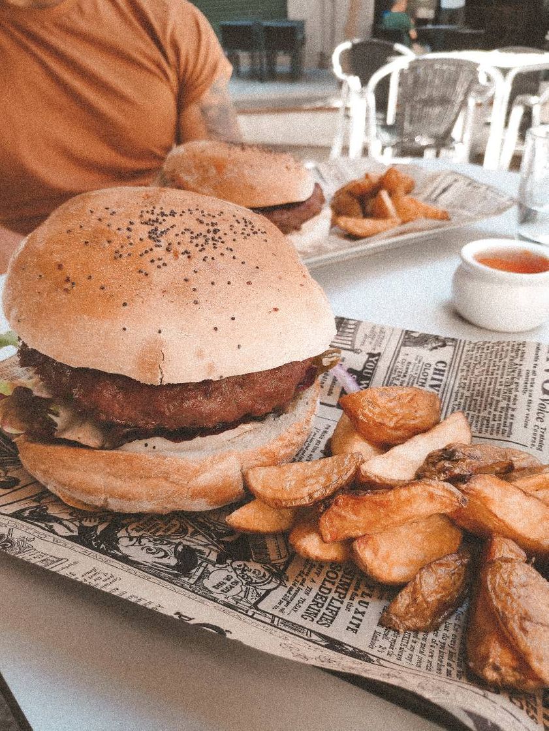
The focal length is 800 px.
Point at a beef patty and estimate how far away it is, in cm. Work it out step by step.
Pixel: (170, 397)
Opposite edges: (21, 365), (306, 387)
Span in the image = sqrt((306 - 21)^2 + (387 - 365)^2) = 286 px
Physical span ≈ 10.7 cm
Depth = focal length * physical span / span in the image = 800 * 10.7 / 286 = 29.9 cm
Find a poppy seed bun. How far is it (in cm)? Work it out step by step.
Pixel: (164, 290)
Opposite edges: (8, 272), (328, 307)
Span in the image = sqrt((328 - 8)^2 + (307 - 272)^2) = 322 px
Physical span ≈ 11.9 cm
Depth = focal length * physical span / span in the image = 800 * 11.9 / 322 = 29.6 cm
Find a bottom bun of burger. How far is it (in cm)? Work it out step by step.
Pixel: (170, 465)
Opposite edges: (38, 480), (304, 440)
Span in the image = sqrt((304 - 38)^2 + (480 - 440)^2) = 269 px
Physical span ≈ 10.1 cm
Depth = focal length * physical span / span in the image = 800 * 10.1 / 269 = 30.0 cm
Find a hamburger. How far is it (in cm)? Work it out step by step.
Pixel: (253, 185)
Opposite edges: (171, 151), (329, 215)
Span in the image = sqrt((329 - 171)^2 + (215 - 151)^2) = 170 px
Physical span ≈ 10.4 cm
Depth = focal length * physical span / span in the image = 800 * 10.4 / 170 = 48.9 cm
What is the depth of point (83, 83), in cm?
55.0
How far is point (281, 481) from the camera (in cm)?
27.7
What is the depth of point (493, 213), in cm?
50.6
